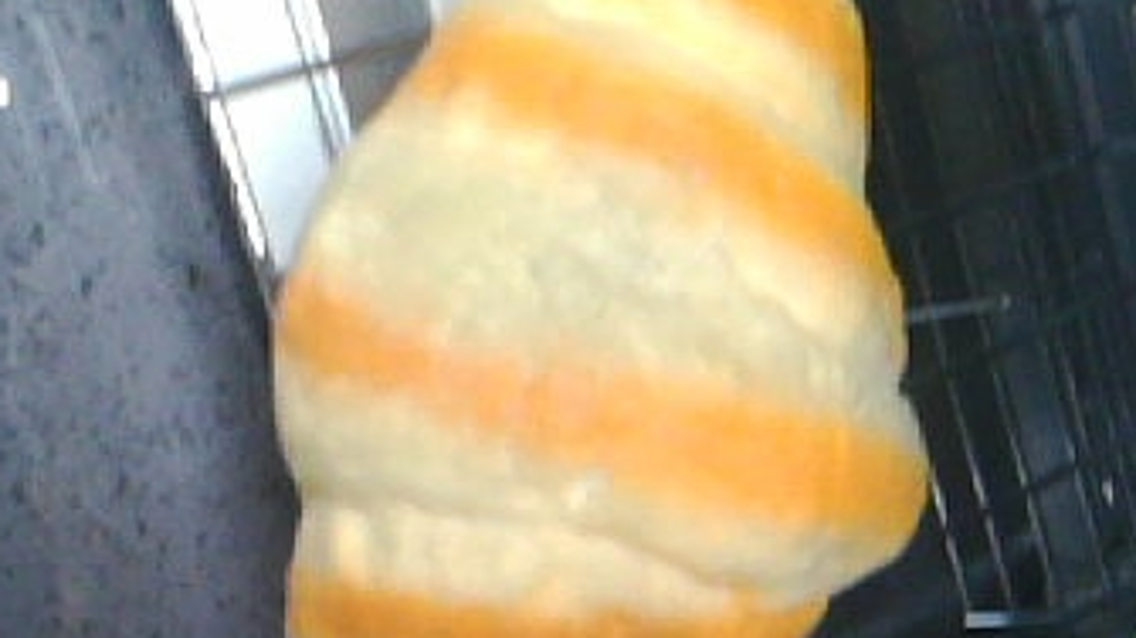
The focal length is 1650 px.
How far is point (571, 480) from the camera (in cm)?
17.5
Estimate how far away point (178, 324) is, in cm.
27.2
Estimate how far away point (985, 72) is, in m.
0.346
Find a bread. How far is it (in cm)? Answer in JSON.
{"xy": [588, 310], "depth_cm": 17.5}
